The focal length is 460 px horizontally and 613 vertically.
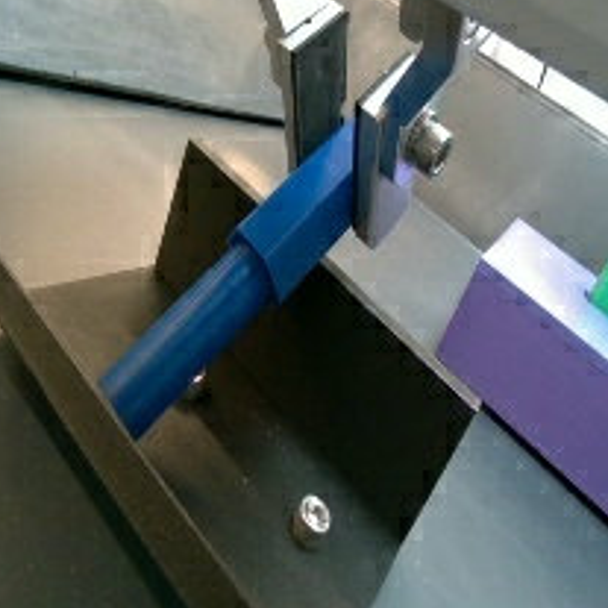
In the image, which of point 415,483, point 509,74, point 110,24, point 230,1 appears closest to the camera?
point 415,483

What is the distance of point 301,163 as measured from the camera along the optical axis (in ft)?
0.474

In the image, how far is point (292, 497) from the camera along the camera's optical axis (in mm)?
135

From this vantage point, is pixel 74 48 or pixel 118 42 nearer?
pixel 74 48

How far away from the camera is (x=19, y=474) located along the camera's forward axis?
111 mm

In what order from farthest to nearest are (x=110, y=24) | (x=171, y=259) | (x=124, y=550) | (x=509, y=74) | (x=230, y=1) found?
1. (x=509, y=74)
2. (x=230, y=1)
3. (x=110, y=24)
4. (x=171, y=259)
5. (x=124, y=550)

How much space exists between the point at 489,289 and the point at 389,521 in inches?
5.10

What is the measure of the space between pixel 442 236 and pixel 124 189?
347 millimetres

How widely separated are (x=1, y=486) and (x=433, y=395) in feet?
0.358

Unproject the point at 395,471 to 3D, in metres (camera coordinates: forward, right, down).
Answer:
(0.140, 0.028, 0.038)

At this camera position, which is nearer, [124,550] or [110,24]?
[124,550]

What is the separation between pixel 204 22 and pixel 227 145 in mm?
99

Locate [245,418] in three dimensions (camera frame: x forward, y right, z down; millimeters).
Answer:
(148, -19, 27)

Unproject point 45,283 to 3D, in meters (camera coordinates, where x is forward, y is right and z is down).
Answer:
(0.159, -0.088, -0.005)

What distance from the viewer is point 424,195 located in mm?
537

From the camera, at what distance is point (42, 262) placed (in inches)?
6.52

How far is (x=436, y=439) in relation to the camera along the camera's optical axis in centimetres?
13.2

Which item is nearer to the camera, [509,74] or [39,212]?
[39,212]

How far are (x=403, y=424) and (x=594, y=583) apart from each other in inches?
4.77

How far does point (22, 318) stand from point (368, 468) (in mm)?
99

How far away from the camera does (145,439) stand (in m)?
0.125

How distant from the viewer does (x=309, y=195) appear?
133mm

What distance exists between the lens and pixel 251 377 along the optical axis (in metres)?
0.163
